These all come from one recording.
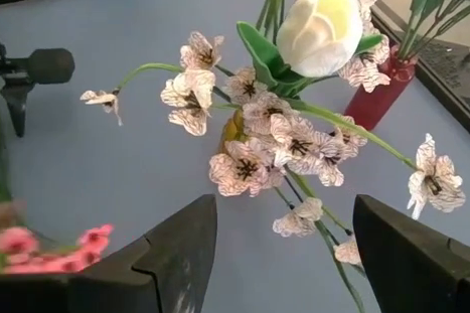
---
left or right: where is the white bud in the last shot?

right

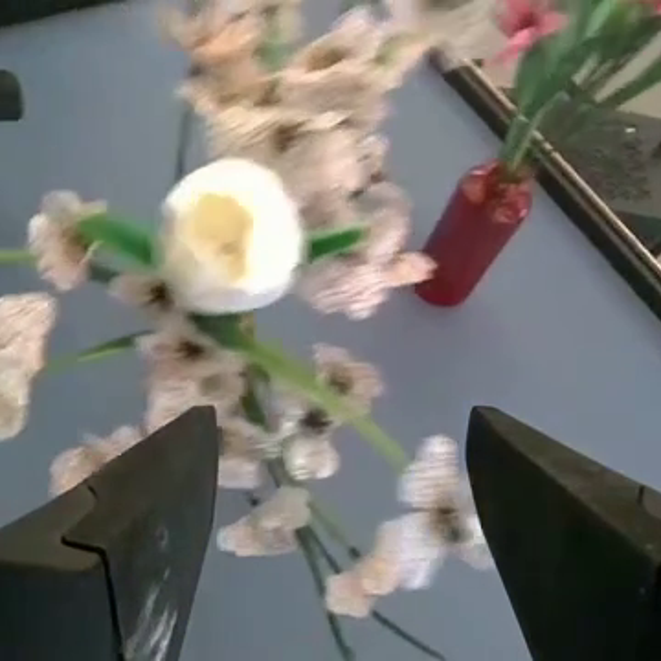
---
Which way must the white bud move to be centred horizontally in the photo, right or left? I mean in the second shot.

right

